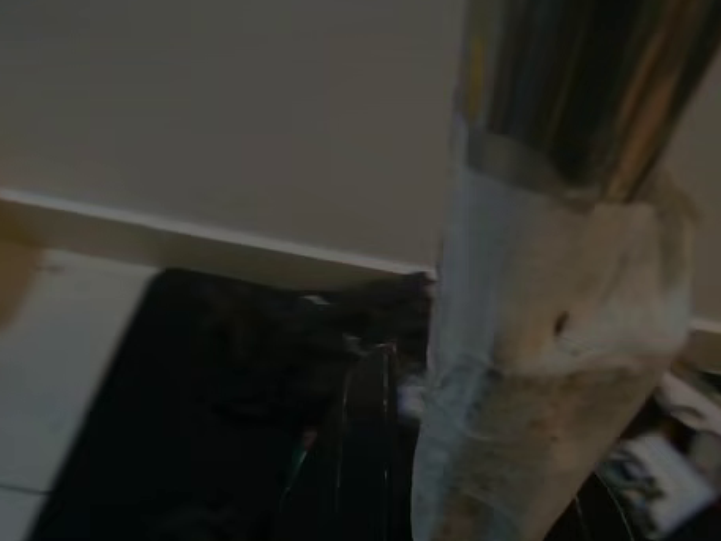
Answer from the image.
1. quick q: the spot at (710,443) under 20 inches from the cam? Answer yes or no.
no
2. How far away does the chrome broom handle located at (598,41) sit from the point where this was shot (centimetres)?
roughly 5.1 centimetres
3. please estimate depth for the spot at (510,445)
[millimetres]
roughly 55 millimetres
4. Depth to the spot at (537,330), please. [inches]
roughly 2.3 inches
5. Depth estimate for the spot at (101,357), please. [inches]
roughly 34.2 inches
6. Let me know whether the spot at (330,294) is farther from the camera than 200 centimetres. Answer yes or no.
no
